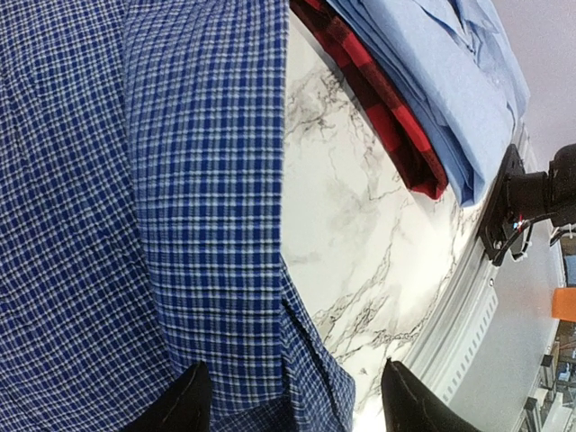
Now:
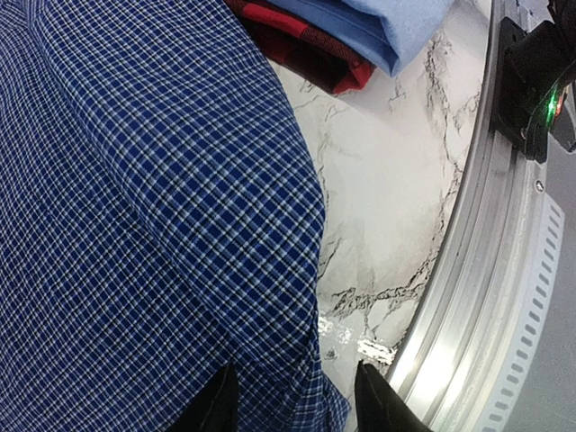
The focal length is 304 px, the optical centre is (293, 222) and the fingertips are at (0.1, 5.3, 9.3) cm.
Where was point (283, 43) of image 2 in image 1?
[396, 137]
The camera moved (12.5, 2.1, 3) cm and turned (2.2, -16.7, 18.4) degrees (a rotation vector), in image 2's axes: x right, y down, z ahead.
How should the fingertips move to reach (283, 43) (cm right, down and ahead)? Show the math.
Match in image 1: (396, 137)
Lens distortion: noticeable, but triangulation still works here
Corrected for the turn = (396, 137) rotated by (-2.2, 16.7, -18.4) degrees = (468, 91)
Disparity in x = 468 - 283 = 185 px
Pixels from centre = 468 - 293 = 175 px
Depth = (focal length * move right - pixels from centre * move ahead) / disparity = (304 * 12.5 - 175 * 3) / 185 = (3800 - 525) / 185 = 3275 / 185 = 17.7 cm
Right of the camera: about -0.6 cm
Down from the camera: about -11.8 cm
From the fingertips = (right, down, depth) - fingertips = (-0.6, -11.8, 17.7) - (0.1, 5.3, 9.3) = (-0.7, -17.1, 8.4) cm
Would the fingertips close on that exact spot? no
